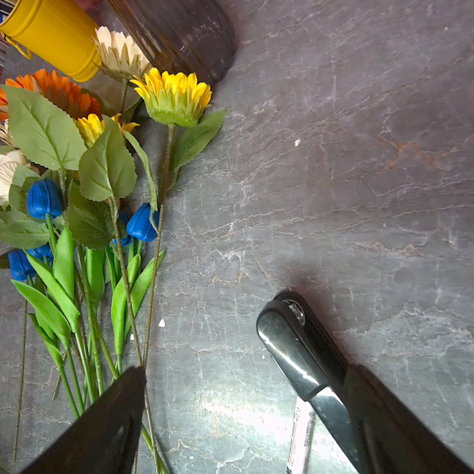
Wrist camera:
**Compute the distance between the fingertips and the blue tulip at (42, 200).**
305 millimeters.

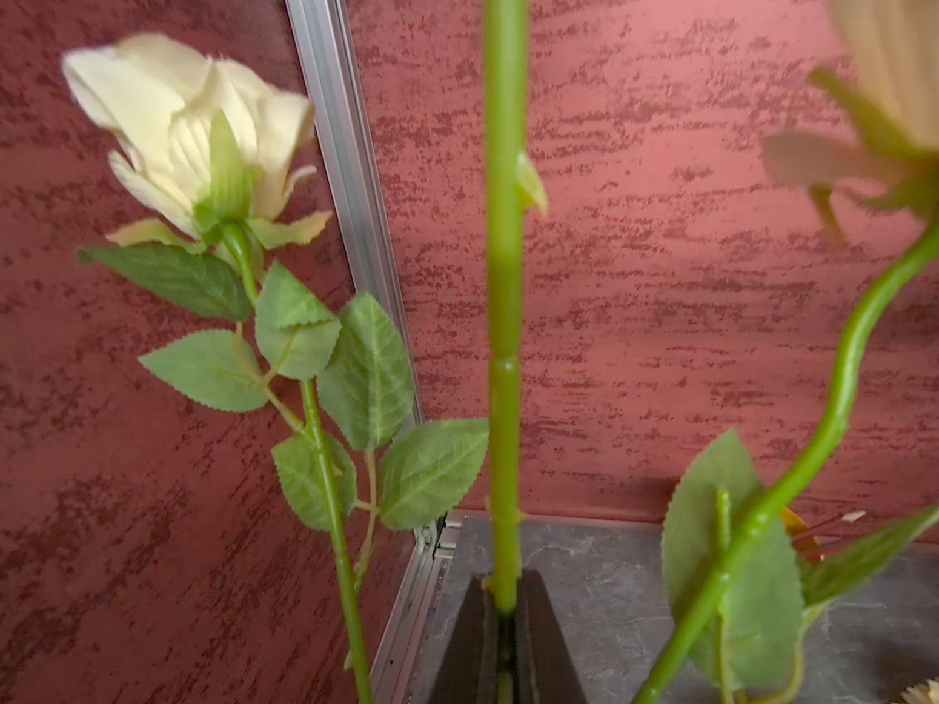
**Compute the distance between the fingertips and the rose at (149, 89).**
187 millimeters.

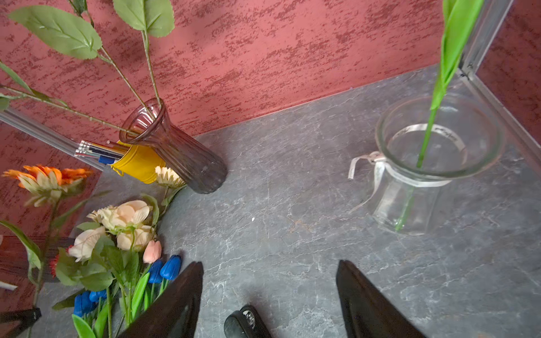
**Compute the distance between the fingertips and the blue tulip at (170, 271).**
382 millimeters.

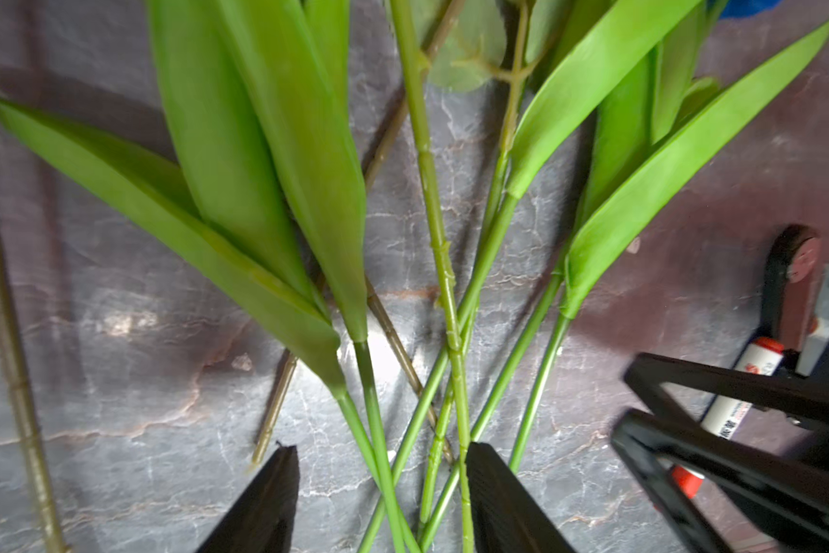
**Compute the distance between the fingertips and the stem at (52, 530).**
99 millimeters.

